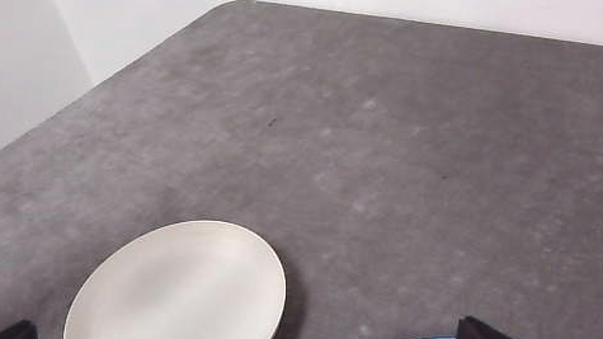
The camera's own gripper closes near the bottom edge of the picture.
* **the white plate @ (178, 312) lateral offset from the fingertips:** left: 6.2cm
* **the white plate along-axis offset from the gripper tips:** 34.1cm
